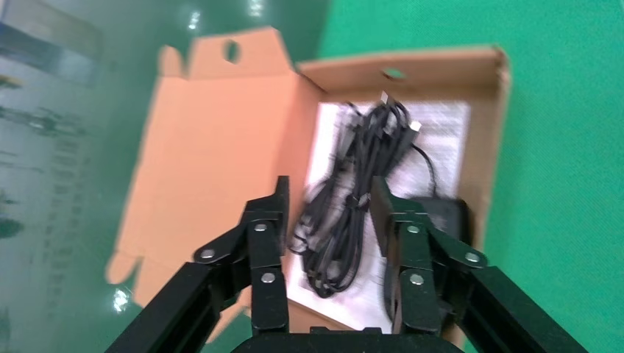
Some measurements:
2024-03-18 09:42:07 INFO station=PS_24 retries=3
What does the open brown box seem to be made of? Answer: Cardboard
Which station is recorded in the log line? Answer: PS_24
Compute the norm of the vector from the white printed sheet at <441, 121> to the spot at pixel <561, 279>. (Unit: cm) Format: JSON Answer: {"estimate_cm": 13.6}
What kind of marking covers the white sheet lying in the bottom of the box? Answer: It has faint rows of small grey print.
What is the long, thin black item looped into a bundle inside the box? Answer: A bundled cable
